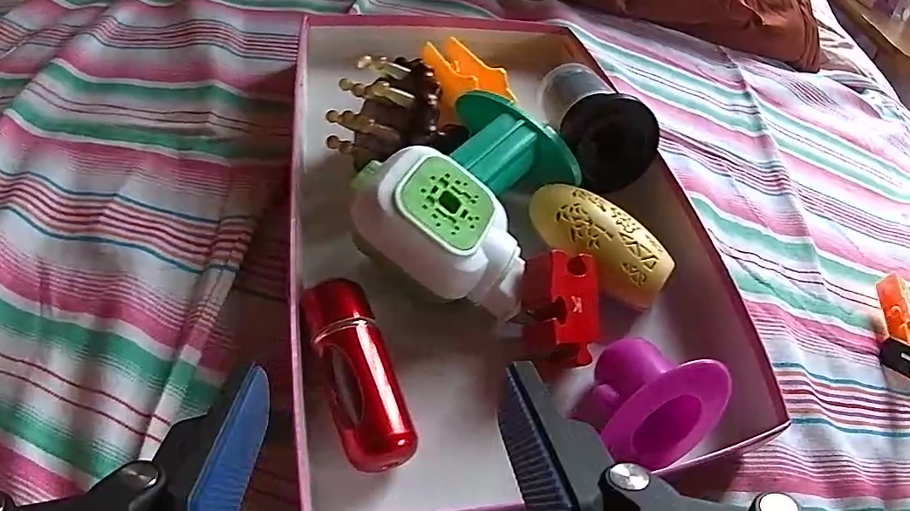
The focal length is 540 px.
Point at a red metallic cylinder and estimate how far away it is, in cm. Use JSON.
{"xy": [376, 432], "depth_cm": 16.3}
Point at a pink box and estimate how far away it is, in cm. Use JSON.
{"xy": [448, 357], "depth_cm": 20.6}
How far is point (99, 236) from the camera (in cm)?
23.5
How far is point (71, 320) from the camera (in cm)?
20.5
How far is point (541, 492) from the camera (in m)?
0.080
